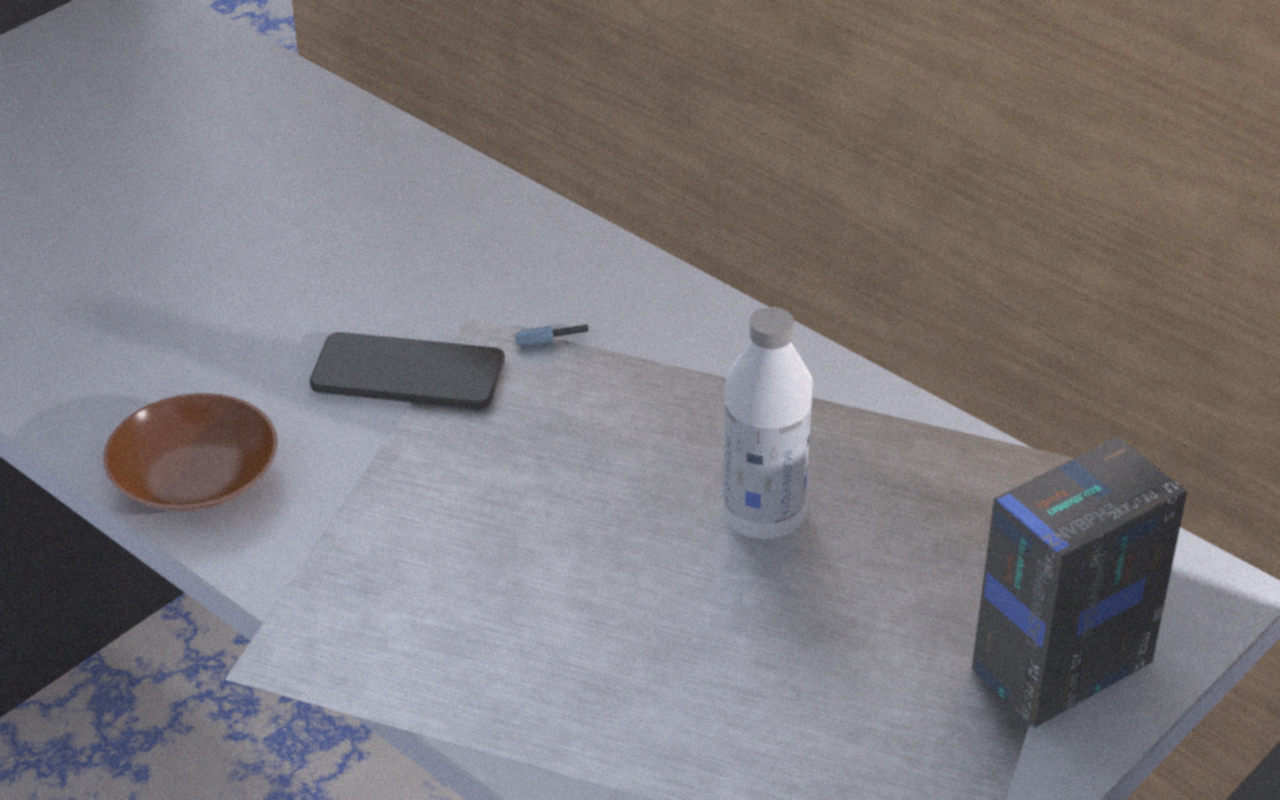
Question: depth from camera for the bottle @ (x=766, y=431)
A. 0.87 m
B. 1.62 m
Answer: B.

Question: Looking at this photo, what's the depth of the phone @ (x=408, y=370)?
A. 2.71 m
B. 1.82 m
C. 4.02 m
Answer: B.

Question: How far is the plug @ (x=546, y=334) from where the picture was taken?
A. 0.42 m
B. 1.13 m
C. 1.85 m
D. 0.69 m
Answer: C.

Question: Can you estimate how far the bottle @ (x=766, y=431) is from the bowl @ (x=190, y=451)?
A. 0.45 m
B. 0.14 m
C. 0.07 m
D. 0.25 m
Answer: A.

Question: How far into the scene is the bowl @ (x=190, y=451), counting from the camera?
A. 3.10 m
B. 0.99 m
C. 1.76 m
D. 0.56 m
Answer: C.

